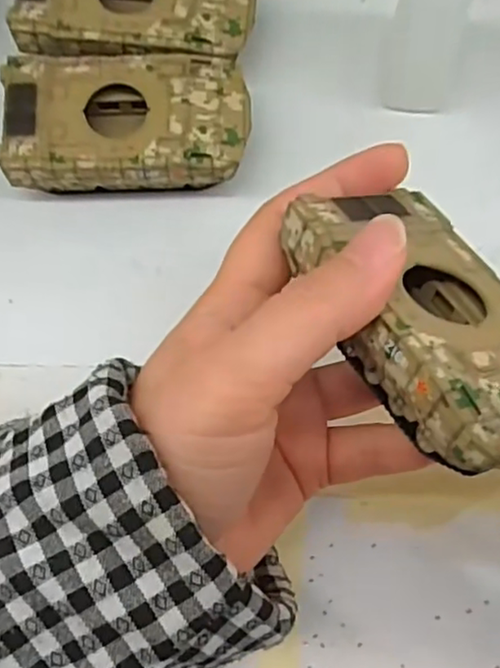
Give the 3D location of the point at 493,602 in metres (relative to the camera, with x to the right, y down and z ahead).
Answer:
(0.091, 0.101, 0.218)

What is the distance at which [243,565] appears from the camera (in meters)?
0.177

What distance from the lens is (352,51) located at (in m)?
0.291

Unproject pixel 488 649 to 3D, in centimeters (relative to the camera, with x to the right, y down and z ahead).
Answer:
(8.9, 11.7, 21.2)

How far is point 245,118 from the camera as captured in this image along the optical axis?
273 millimetres

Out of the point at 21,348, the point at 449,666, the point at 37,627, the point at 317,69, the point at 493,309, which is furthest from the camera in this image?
the point at 317,69

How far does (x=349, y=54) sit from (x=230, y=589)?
236mm

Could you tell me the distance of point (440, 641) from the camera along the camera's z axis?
0.214m

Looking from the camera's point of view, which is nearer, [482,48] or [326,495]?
[326,495]

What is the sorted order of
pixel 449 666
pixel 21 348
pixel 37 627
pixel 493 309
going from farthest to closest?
pixel 21 348 → pixel 449 666 → pixel 493 309 → pixel 37 627

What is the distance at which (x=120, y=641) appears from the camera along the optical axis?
0.433ft

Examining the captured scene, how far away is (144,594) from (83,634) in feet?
0.056

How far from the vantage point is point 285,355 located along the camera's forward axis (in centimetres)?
14.7

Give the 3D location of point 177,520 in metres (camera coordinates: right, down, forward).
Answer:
(-0.016, 0.041, 0.133)

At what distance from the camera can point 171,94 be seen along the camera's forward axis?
272 mm

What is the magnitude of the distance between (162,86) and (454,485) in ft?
0.637

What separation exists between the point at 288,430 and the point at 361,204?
2.77 inches

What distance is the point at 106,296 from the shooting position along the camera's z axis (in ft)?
0.885

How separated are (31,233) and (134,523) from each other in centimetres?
17.9

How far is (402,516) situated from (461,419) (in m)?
0.104

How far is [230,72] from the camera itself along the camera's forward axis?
28.0 centimetres

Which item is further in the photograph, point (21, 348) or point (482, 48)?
point (482, 48)

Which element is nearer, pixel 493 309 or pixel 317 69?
pixel 493 309
